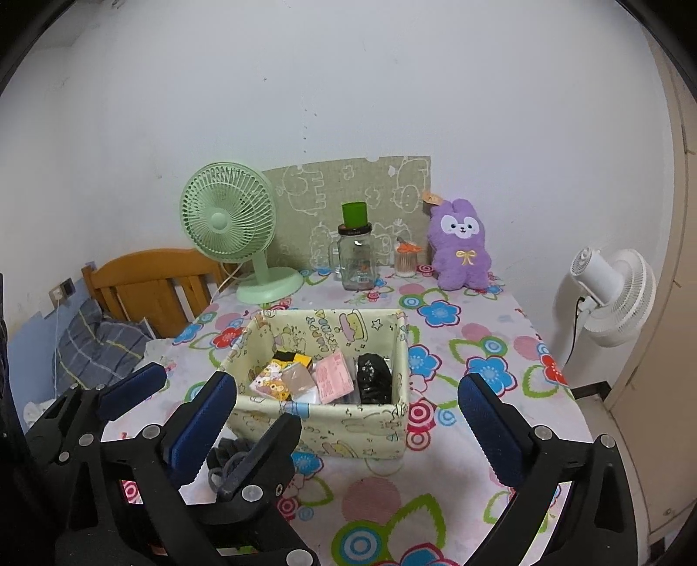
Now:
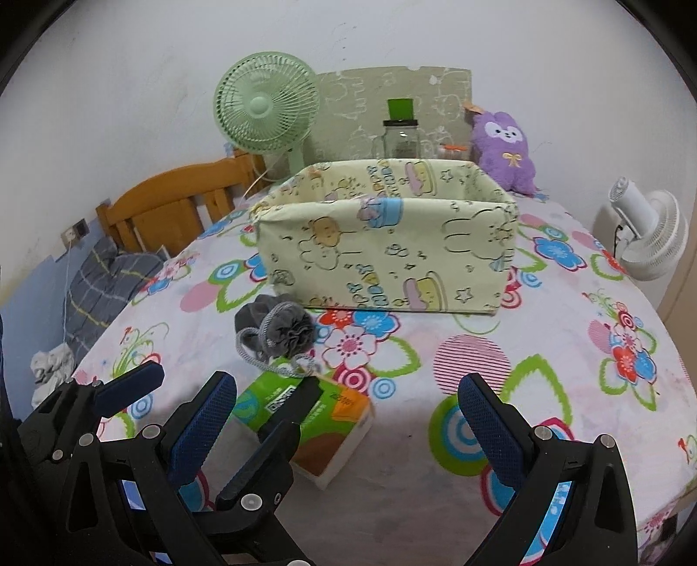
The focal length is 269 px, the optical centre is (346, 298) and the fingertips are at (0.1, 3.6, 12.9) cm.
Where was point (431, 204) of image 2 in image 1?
[330, 410]
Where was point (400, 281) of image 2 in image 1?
[319, 443]
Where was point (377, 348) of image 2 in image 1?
[304, 485]
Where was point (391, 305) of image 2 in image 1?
[317, 453]
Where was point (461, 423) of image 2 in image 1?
[355, 540]
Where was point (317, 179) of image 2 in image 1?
[265, 326]
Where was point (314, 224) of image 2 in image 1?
[251, 412]
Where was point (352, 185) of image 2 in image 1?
[295, 332]
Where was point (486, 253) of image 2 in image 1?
[381, 433]
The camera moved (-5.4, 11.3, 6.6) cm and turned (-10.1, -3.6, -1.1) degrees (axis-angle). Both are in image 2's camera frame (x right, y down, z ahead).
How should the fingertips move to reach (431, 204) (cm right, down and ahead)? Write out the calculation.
Same point in image 1: (330, 410)
Lens distortion: too large to triangulate
Estimated depth ≈ 15.3 cm
Right of the camera ≈ 5.2 cm
Down from the camera ≈ -5.8 cm
Offset = (right, down, depth) - fingertips = (5.2, -5.8, 15.3) - (0.1, 3.6, 12.9) = (5.1, -9.4, 2.4) cm
Between the fingers? no
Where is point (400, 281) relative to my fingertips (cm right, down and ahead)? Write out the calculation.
Same point in image 1: (319, 443)
Lens distortion: too large to triangulate
Estimated depth ≈ 19.8 cm
Right of the camera = (x - centre x) * depth / focal length = (400 - 346) * 19.8 / 269 = 4.0 cm
Down from the camera = (y - centre y) * depth / focal length = (281 - 298) * 19.8 / 269 = -1.3 cm
Offset = (right, down, depth) - fingertips = (4.0, -1.3, 19.8) - (0.1, 3.6, 12.9) = (3.9, -4.9, 6.9) cm
Between the fingers? no
